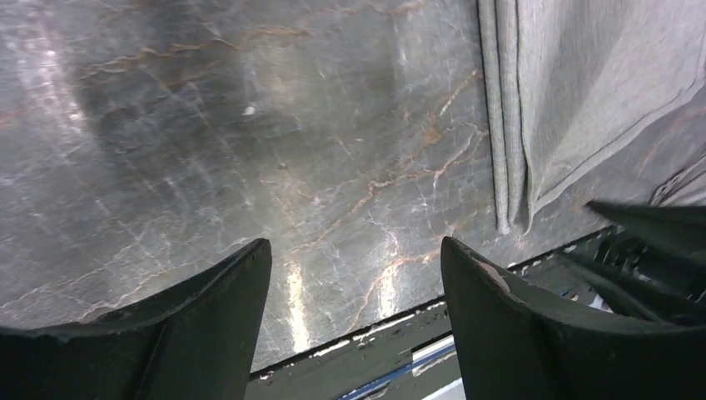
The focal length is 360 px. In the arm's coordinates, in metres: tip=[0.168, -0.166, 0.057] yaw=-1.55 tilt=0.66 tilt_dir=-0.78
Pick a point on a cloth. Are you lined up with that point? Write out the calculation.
Cloth: at (594, 62)
Spot straight below the gripper: (307, 200)
Gap right in the image ~ 0.224 m
Gap up in the image ~ 0.059 m
Image right, in the arm's axes = (cos(yaw), sin(yaw)) = (cos(-1.55), sin(-1.55)) = (0.021, -1.000)
Image up, in the arm's axes = (-sin(yaw), cos(yaw)) = (1.000, 0.021)
Move = gap right * image right + gap up * image up = 0.224 * (0.021, -1.000) + 0.059 * (1.000, 0.021) = (0.064, -0.223) m
Target = tip + move = (0.168, -0.166) + (0.064, -0.223) = (0.232, -0.389) m
Distance to move = sqrt(0.064**2 + (-0.223)**2) = 0.232 m
Lined up (within 0.02 m)? 0.232 >= 0.02, so no
